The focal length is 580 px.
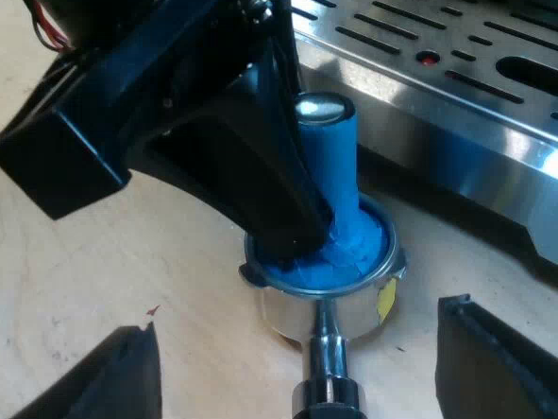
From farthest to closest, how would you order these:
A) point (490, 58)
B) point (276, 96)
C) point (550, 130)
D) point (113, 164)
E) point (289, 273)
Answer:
point (490, 58) → point (550, 130) → point (289, 273) → point (276, 96) → point (113, 164)

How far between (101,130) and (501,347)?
92mm

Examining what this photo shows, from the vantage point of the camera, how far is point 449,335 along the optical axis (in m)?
0.11

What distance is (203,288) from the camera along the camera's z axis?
25.5 centimetres

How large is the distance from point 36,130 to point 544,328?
0.666 ft

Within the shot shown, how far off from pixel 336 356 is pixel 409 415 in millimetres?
37

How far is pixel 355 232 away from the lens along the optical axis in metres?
0.21

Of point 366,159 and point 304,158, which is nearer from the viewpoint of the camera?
point 304,158

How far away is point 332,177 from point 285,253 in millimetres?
31

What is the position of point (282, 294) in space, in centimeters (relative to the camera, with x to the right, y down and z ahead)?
(0.1, 3.0, 20.2)

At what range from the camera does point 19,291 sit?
0.26 metres

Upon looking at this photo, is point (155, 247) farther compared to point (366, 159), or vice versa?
point (366, 159)

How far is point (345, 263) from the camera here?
206 mm

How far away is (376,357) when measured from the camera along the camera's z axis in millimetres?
228

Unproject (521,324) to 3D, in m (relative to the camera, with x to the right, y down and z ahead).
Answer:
(0.099, 0.047, 0.234)

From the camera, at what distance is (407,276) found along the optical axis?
0.832 ft

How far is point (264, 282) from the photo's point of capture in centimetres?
20.5

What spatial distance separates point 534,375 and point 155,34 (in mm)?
114

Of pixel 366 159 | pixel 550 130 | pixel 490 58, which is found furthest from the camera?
pixel 366 159

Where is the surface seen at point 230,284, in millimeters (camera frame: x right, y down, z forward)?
(-21, 33, 256)

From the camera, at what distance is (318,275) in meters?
0.20

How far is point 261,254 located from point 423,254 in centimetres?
8.9
